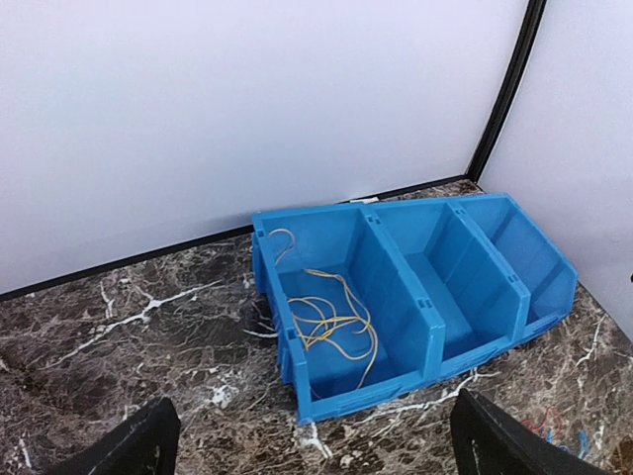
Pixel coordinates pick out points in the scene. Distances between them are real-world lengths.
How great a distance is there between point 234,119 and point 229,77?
0.06 metres

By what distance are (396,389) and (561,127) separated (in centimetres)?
67.3

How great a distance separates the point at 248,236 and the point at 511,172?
660 millimetres

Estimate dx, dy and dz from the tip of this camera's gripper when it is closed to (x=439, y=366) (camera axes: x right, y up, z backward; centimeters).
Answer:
(14.3, -8.7, -24.7)

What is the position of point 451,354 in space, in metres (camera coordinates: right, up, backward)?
(0.199, -0.160, -0.424)

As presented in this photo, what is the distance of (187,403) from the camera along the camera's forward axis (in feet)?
1.12

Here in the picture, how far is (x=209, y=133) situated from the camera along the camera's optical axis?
440 millimetres

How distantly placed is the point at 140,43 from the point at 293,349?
0.37m

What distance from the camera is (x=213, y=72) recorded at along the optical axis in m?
0.38

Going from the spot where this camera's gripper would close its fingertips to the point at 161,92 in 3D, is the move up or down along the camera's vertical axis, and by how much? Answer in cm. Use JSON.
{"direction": "up", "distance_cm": 23.5}

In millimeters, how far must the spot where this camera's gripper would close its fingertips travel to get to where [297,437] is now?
290

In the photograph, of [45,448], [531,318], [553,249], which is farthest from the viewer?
[531,318]

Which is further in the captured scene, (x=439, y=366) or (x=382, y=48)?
(x=382, y=48)

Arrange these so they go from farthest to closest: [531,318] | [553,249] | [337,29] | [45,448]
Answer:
[531,318] > [553,249] > [337,29] > [45,448]

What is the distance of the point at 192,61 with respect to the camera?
1.178ft

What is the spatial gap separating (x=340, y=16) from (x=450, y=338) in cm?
48.1

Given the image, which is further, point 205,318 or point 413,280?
point 205,318

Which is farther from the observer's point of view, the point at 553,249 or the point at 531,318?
the point at 531,318

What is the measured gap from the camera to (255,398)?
0.36 m

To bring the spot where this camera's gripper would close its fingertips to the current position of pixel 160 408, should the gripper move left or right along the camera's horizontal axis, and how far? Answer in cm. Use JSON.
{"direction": "left", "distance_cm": 4.8}

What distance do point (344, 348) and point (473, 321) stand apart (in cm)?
20.4

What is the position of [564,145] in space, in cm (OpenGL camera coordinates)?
(57.1, 20.7, -58.8)

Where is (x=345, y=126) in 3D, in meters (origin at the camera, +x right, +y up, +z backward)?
(0.063, 0.189, -0.546)

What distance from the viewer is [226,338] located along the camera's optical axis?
411mm

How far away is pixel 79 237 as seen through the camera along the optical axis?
434mm

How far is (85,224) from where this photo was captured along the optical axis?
42.5 centimetres

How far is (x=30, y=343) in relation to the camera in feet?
1.13
